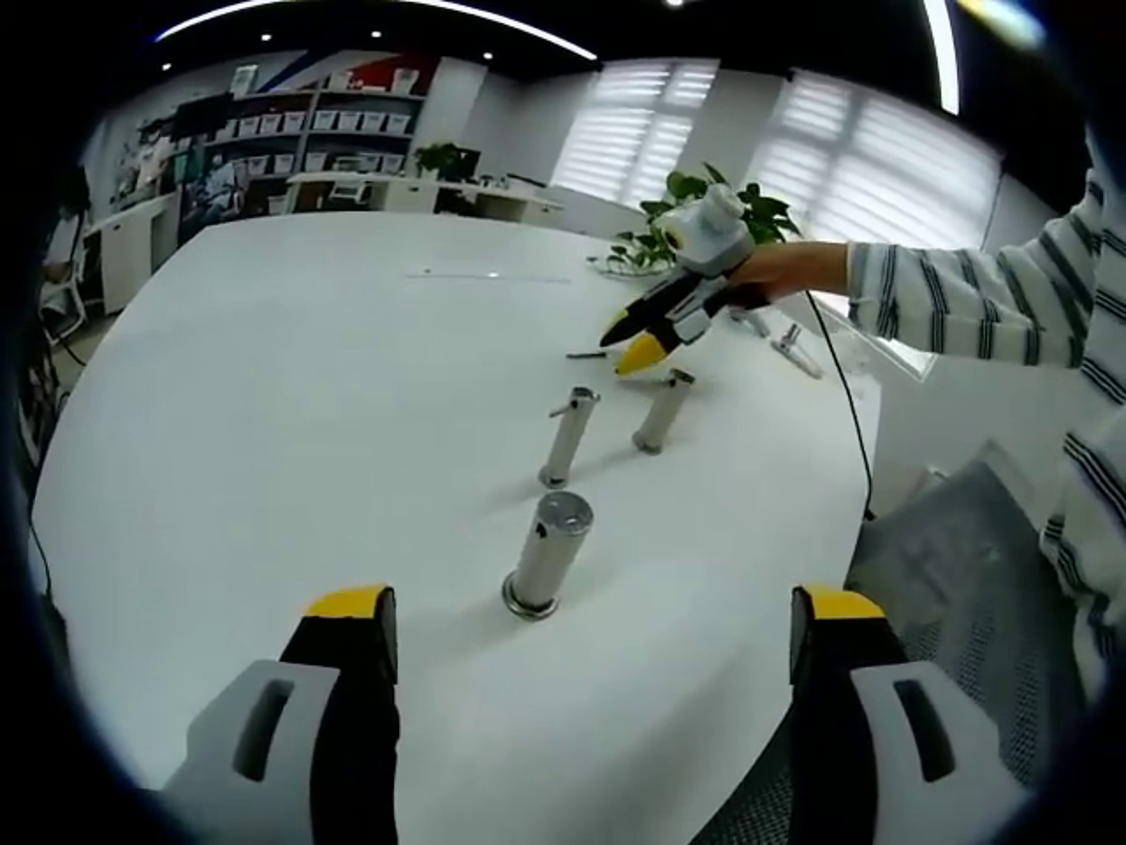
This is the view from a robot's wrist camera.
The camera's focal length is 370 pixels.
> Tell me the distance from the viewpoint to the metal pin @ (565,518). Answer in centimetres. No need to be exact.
roughly 12 centimetres
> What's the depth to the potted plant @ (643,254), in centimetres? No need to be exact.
roughly 74 centimetres
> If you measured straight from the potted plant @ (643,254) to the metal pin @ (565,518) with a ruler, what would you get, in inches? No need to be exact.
roughly 30 inches
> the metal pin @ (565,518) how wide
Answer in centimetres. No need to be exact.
roughly 2 centimetres
